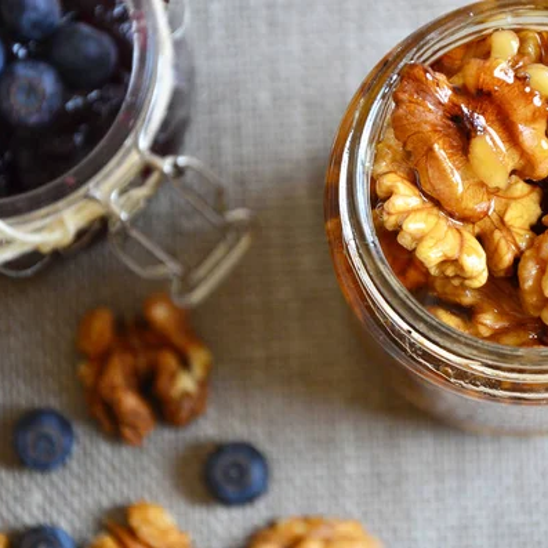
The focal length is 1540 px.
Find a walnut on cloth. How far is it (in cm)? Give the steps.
Pixel: (142, 369)
Endpoints: (105, 308), (171, 424)
Span in the image = √((171 − 105)² + (424 − 308)²) = 133 px
Actual span ≈ 3.1 cm
Distance from the camera = focal length × actual span ÷ span in the image = 1540 × 3.1 ÷ 133 = 35.9 cm
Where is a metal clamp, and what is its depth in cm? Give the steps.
Pixel: (167, 262)
Endpoints: (144, 152), (222, 279)
Span in the image = √((222 − 144)² + (279 − 152)²) = 149 px
Actual span ≈ 3.4 cm
Distance from the camera = focal length × actual span ÷ span in the image = 1540 × 3.4 ÷ 149 = 35.1 cm
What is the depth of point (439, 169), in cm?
28.1
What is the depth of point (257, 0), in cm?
36.0
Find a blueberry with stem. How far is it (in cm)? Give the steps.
Pixel: (31, 94)
Endpoints: (26, 127), (33, 61)
Span in the image = √((33 − 26)² + (127 − 61)²) = 66 px
Actual span ≈ 1.4 cm
Distance from the camera = focal length × actual span ÷ span in the image = 1540 × 1.4 ÷ 66 = 32.7 cm
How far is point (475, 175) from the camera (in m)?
0.283
